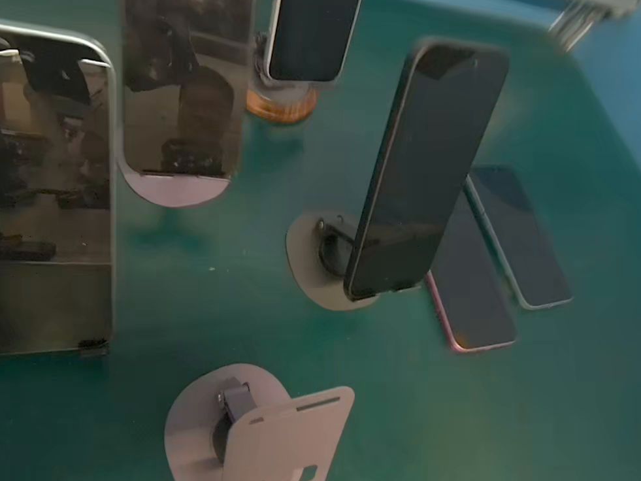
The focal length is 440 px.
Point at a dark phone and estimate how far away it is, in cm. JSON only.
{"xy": [453, 78], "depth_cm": 21.3}
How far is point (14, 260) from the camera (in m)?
0.193
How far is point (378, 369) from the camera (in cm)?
31.1
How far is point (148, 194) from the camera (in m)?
0.304
